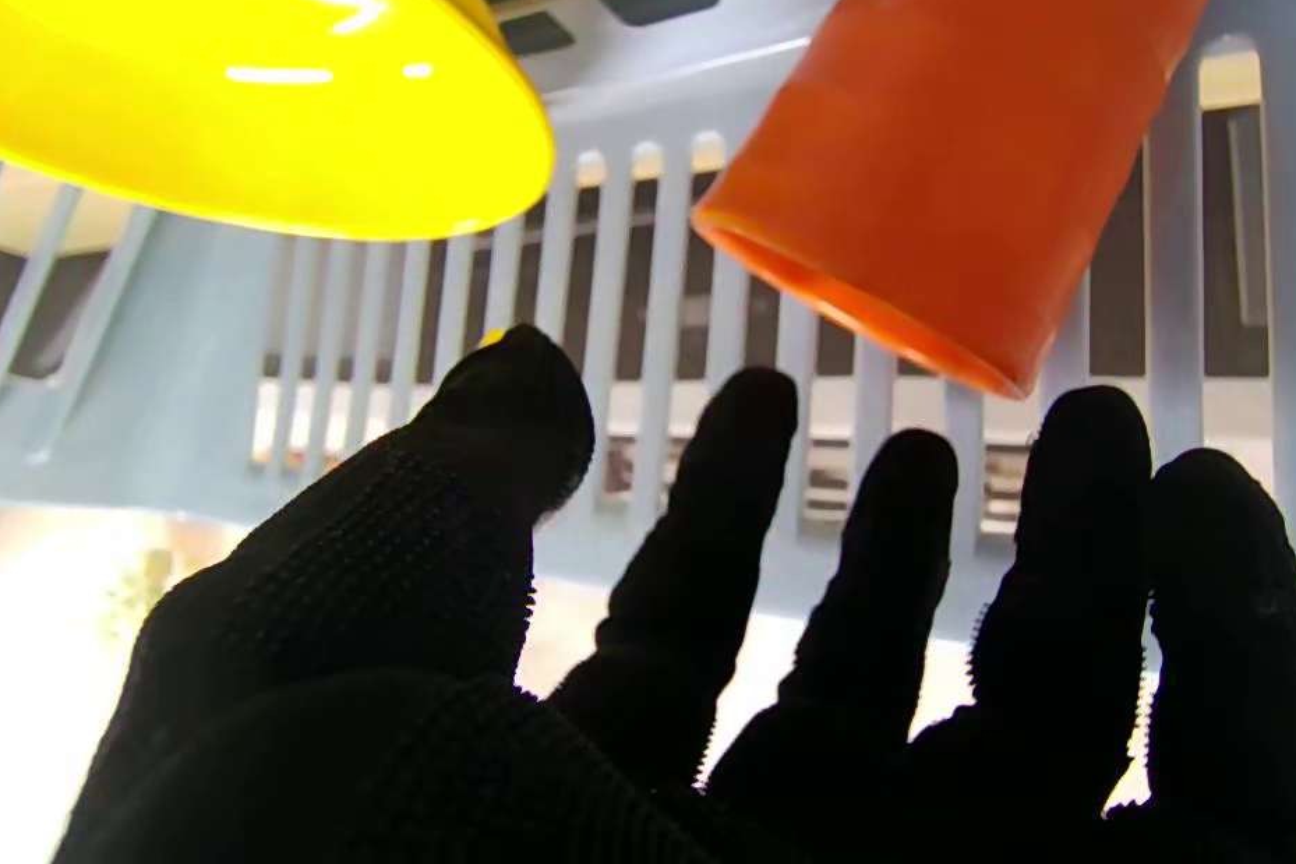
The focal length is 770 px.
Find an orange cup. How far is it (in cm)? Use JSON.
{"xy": [960, 124], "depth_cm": 11.6}
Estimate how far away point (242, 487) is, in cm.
27.2
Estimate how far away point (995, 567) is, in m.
0.155
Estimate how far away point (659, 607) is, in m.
0.118
